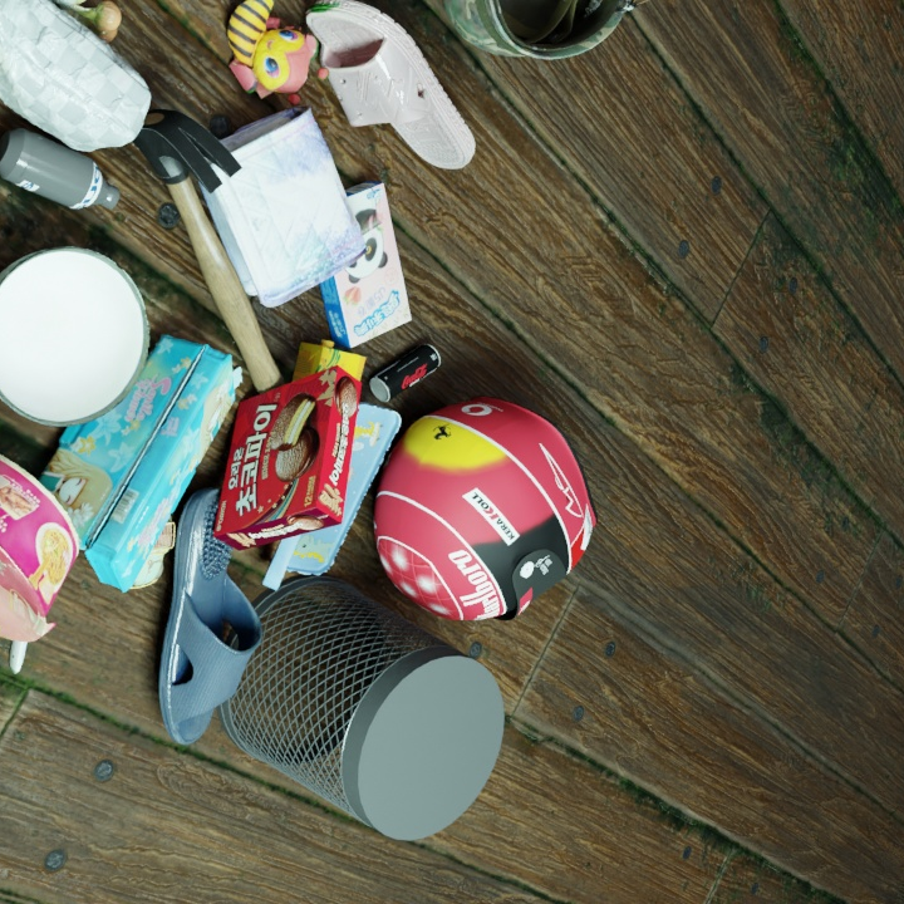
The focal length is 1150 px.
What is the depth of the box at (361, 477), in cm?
119.3
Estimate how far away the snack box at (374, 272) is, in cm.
120.3
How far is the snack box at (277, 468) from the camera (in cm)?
110.3
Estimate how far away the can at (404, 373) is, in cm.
127.0
